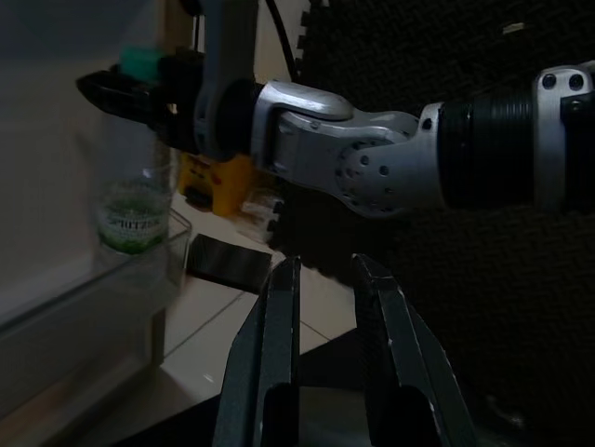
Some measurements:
does point <86, 404> exceed 30 centimeters in distance from the camera

Yes.

Of point <110, 373> and point <187, 376>, which one is farther from the camera? Reply in plain English.

Measured from the camera, the farther of point <187, 376> and point <110, 373> is point <187, 376>.

If you measured straight from point <152, 171> to point <187, 376> with a ruler, what would you get? (Unit: centimeters) Reply in plain English.

Point <187, 376> lies at a distance from point <152, 171> of about 48.8 centimeters.

From the camera's viewpoint, is point <152, 171> closer in than point <459, 425>?

No.

What is the distance between the camera and point <408, 192>? (Unit: centimeters) Reply in plain English.

Relative to the camera, point <408, 192> sits at a depth of 21.0 centimeters.

What's the z-distance of point <488, 295> from the camera? (Unit: centimeters) Reply in plain English.

In camera coordinates, point <488, 295> has a depth of 75.2 centimeters.

